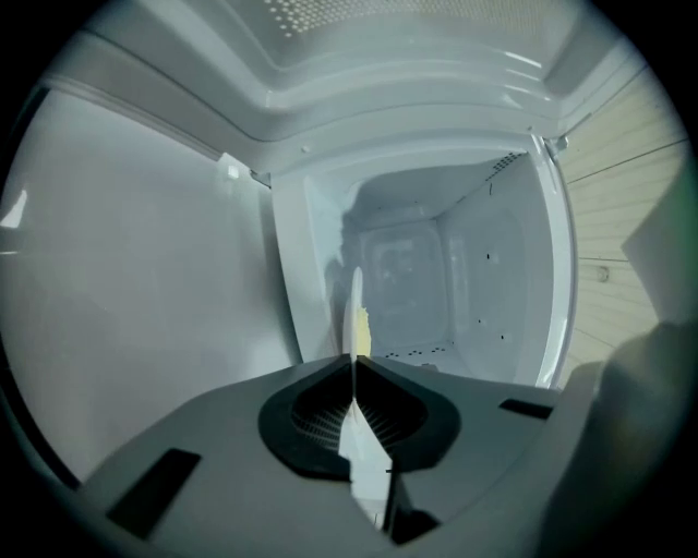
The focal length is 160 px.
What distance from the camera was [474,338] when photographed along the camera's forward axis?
0.785 ft

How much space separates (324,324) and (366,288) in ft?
0.831

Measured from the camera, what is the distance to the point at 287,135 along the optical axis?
70mm

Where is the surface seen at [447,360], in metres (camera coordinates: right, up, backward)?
(0.198, -0.168, -0.281)

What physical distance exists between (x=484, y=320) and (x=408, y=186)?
233mm

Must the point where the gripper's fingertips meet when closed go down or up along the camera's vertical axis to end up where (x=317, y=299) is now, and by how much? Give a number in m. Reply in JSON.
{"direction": "up", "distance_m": 0.038}

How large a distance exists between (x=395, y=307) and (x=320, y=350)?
271 mm

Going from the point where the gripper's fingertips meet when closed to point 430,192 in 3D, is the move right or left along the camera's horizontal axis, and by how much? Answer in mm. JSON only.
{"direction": "right", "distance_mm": 102}

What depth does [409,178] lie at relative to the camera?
0.515 ft

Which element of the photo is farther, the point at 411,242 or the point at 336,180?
the point at 411,242

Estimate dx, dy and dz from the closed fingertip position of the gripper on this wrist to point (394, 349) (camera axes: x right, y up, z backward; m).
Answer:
(0.096, -0.115, -0.246)

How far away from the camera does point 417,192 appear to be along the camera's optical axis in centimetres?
20.1

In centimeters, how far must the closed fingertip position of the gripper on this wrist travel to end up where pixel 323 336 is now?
2.9

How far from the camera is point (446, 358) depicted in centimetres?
28.7

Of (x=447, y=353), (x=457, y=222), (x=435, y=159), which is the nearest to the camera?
(x=435, y=159)

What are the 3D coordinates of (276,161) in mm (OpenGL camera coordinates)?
(-47, 74, -89)

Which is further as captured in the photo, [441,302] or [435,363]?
[441,302]

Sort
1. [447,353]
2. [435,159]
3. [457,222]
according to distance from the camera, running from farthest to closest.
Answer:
[447,353] > [457,222] > [435,159]

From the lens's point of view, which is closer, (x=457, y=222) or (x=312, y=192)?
(x=312, y=192)

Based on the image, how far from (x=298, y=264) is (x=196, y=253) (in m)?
0.063

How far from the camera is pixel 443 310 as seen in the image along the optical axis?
339 mm

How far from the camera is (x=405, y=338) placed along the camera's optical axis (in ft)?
1.170

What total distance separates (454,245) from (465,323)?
0.151 metres

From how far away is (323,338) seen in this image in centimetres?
11.4

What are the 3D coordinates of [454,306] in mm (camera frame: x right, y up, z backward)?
(222, -64, -311)

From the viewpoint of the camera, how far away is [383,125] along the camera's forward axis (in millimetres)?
72
